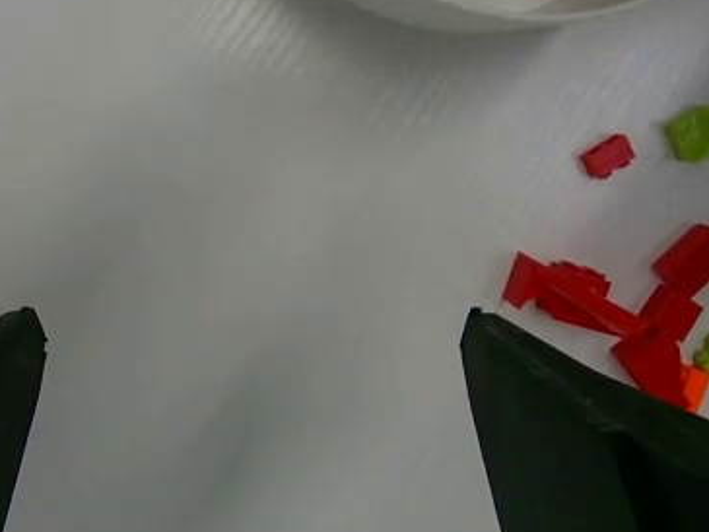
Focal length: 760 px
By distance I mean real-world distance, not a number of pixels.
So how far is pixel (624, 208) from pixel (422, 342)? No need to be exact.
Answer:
approx 9 cm
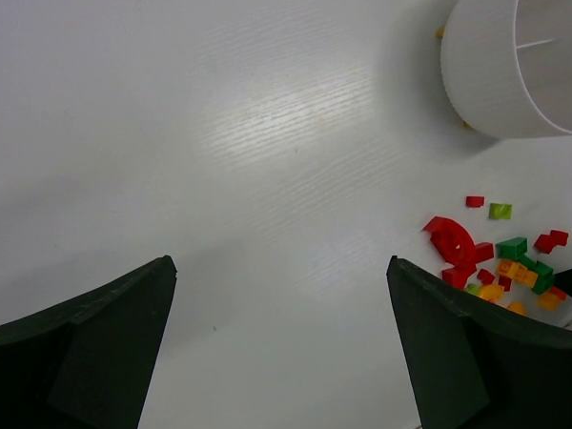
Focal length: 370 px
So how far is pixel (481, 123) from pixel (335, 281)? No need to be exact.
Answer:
approx 19 cm
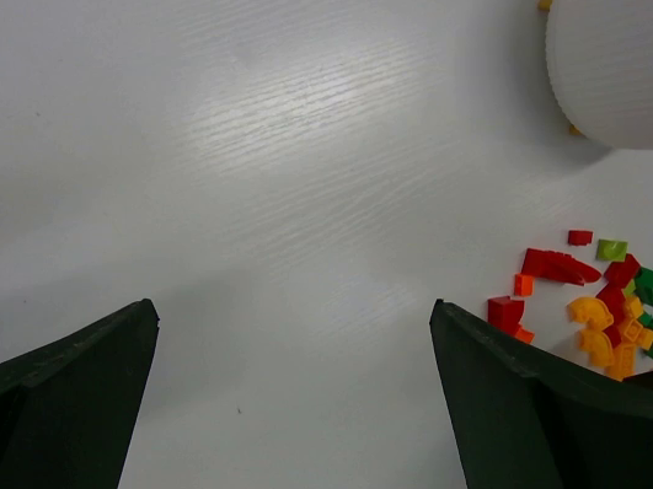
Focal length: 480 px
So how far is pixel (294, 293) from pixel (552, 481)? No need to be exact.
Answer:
approx 22 cm
